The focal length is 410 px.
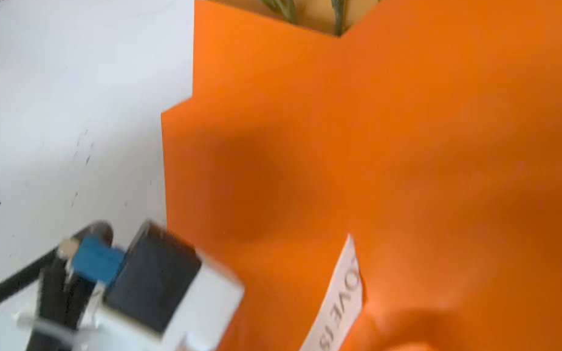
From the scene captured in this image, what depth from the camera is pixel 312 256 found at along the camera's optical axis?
22.4 cm

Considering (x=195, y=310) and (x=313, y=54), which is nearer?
(x=195, y=310)

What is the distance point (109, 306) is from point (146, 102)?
9.67 inches

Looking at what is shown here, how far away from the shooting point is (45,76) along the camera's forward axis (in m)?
0.468

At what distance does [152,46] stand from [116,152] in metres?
0.096

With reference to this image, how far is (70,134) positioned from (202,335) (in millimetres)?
339

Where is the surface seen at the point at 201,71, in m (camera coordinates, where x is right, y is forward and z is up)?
(-0.057, 0.289, 0.067)

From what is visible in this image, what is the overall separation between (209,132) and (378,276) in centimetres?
13.9

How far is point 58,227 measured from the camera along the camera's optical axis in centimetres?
38.3

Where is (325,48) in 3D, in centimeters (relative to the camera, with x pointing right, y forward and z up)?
(2.5, 24.7, 6.8)

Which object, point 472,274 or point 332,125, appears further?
point 332,125

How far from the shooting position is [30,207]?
419 millimetres

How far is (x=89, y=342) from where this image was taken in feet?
0.456

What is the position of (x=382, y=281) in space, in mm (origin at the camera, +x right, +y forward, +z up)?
(50, 205, -50)

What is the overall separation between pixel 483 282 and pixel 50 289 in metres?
0.177

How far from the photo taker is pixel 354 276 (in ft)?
0.694

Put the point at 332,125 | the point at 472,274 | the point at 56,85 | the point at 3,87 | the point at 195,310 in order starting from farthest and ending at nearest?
the point at 3,87 → the point at 56,85 → the point at 332,125 → the point at 472,274 → the point at 195,310

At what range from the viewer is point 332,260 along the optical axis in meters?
0.219

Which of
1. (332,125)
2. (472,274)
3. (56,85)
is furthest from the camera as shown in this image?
(56,85)

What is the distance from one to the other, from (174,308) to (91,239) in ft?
0.126

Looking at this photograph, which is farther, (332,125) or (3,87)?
(3,87)

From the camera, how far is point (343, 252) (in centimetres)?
21.8

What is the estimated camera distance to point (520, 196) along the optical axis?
0.187 metres
